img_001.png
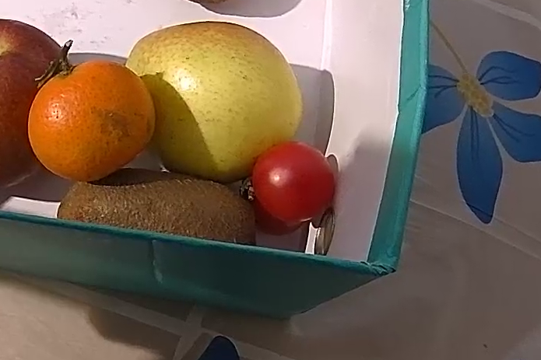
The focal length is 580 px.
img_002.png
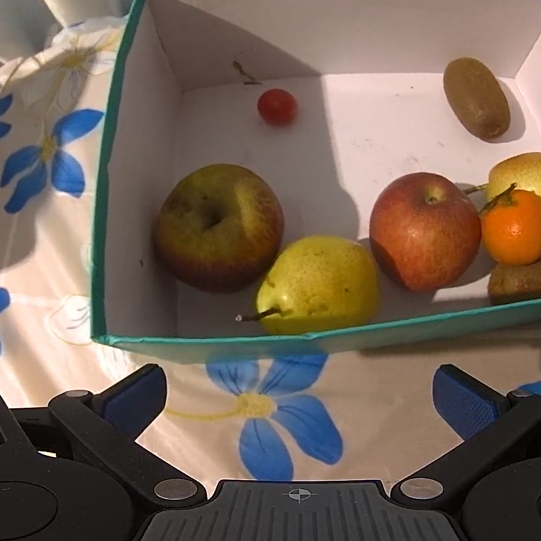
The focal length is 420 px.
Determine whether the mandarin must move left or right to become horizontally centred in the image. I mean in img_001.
Right
